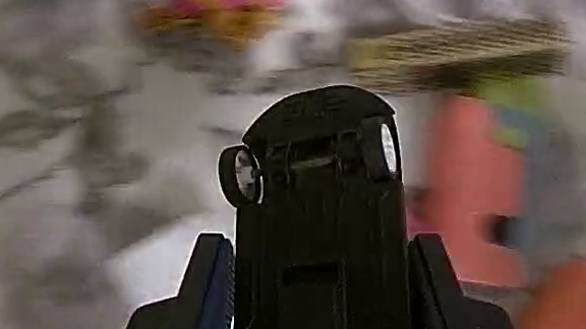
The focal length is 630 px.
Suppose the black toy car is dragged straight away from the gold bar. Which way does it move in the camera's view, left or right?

left

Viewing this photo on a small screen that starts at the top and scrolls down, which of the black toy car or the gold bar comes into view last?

the black toy car

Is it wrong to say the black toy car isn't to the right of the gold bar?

no

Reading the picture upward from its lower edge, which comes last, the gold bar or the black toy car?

the gold bar

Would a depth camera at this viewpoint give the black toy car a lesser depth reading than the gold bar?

yes

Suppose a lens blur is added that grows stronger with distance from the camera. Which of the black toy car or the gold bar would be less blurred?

the black toy car

